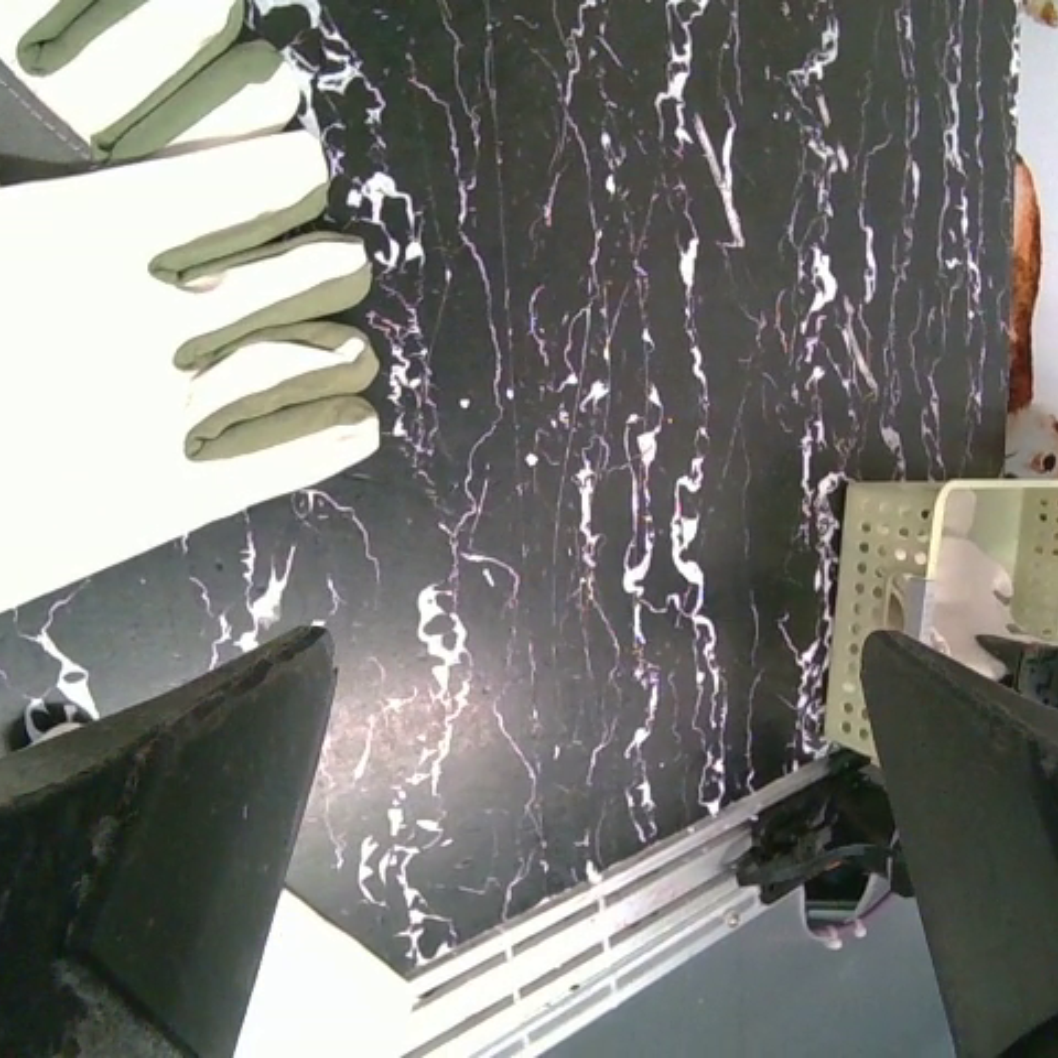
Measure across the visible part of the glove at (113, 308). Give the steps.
Physical size: about 13.4 cm
Edge pixels: (88, 174), (157, 543)
Size in the image = sqrt((157 - 88)^2 + (543 - 174)^2) = 375 px
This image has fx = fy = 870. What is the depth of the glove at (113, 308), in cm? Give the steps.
Distance from the camera = focal length * physical size / size in the image = 870 * 13.4 / 375 = 31.1 cm
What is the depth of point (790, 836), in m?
0.62
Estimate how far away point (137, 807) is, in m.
0.09
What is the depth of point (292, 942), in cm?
39.8
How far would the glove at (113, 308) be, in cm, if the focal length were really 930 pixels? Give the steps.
Distance from the camera = focal length * physical size / size in the image = 930 * 13.4 / 375 = 33.2 cm
